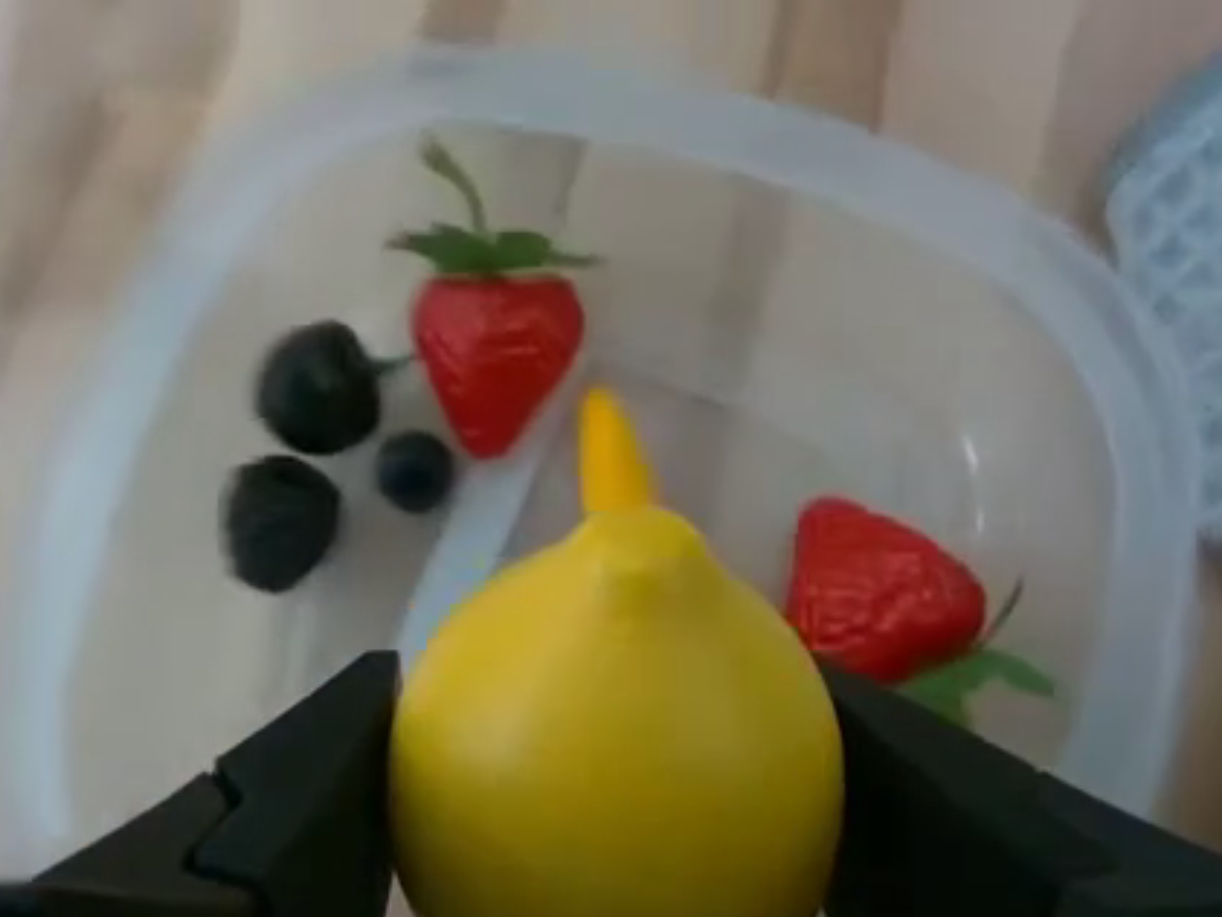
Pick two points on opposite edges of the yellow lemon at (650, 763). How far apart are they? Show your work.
Physical span ~ 4.0 cm
Edges: (439, 627), (827, 877)
Apparent span = sqrt((827 - 439)**2 + (877 - 627)**2) = 462 px
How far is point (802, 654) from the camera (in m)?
0.08
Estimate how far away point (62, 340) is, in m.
0.23
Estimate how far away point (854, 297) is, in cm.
18.8
